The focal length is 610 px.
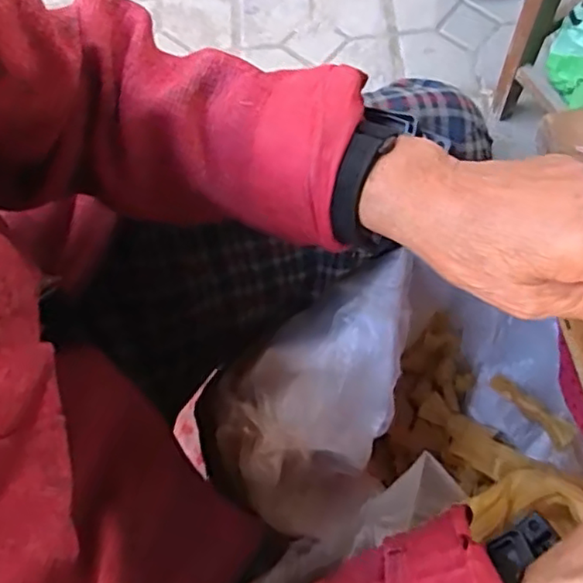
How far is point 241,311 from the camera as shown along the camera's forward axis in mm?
459

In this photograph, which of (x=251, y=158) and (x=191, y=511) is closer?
(x=251, y=158)

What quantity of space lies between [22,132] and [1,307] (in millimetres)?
83

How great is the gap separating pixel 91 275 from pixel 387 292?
0.195 m

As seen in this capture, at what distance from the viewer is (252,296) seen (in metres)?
0.454

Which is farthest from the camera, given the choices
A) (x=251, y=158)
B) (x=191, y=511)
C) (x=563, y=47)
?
(x=563, y=47)

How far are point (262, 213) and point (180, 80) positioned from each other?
0.079 meters

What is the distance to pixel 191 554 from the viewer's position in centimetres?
40.2

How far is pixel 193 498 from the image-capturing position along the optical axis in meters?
0.417

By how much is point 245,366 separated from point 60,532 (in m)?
0.199

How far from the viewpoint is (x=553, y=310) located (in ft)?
0.854

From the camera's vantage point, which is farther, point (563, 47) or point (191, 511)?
point (563, 47)

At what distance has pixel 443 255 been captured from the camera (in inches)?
10.65

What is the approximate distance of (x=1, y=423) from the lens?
10.39 inches

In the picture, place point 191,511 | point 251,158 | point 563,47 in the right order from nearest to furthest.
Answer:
1. point 251,158
2. point 191,511
3. point 563,47

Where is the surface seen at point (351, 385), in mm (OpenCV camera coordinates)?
(43, 59, 420)

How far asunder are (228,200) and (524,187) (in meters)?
0.150

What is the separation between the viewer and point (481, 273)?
264 millimetres

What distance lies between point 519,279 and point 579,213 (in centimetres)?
3.8

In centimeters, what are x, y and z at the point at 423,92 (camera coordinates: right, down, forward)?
(9.1, -13.6, 39.3)

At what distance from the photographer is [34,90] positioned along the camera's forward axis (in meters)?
0.295

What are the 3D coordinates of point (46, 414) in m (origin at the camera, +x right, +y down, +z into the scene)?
(-0.110, 0.053, 0.318)
